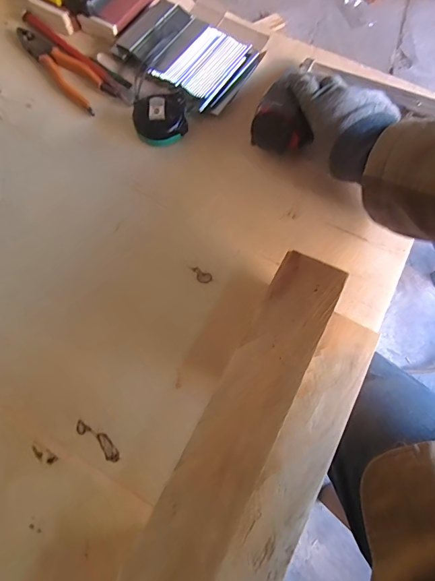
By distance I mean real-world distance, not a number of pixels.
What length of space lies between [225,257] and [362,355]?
188 millimetres

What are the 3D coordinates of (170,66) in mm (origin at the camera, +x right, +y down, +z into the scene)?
(-64, -307, 515)

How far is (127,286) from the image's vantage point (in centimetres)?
43.8

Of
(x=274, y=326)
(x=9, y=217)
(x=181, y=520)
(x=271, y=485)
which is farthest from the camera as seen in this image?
(x=9, y=217)

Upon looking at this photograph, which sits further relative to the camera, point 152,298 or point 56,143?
point 56,143

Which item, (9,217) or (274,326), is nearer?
(274,326)

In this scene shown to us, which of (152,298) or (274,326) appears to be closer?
(274,326)

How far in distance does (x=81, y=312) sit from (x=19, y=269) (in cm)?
9.2

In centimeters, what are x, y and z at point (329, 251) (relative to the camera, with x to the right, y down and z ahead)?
(13.7, -4.7, 45.7)

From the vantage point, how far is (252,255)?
449 millimetres

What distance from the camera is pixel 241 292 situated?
0.435 m

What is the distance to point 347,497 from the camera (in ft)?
1.532

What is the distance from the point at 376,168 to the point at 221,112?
0.239m

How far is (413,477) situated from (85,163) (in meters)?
0.540

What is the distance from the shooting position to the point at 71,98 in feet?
1.702

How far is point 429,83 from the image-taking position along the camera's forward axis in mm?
1341

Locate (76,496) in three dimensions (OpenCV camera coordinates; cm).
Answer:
(-13.8, 20.1, 36.7)

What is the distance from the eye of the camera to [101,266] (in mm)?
449

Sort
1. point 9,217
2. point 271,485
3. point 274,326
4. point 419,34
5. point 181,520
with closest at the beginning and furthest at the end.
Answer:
point 181,520 → point 274,326 → point 271,485 → point 9,217 → point 419,34

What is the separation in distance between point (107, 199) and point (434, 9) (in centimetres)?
157.5

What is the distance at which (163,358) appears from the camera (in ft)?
1.341

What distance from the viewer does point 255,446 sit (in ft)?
0.916

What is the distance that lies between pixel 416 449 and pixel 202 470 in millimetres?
270
